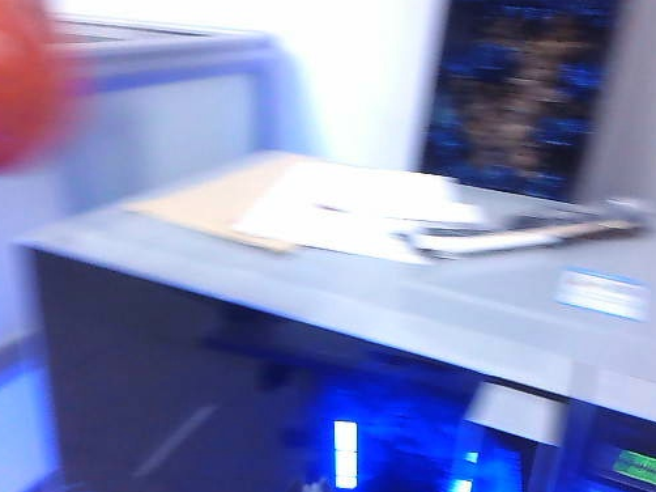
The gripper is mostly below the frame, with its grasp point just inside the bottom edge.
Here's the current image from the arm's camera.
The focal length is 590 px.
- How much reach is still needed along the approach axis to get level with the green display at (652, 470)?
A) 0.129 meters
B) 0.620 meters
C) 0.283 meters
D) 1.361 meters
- A)
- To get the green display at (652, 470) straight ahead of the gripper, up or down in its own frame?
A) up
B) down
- B)
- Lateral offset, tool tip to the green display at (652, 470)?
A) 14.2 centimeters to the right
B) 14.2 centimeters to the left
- A)
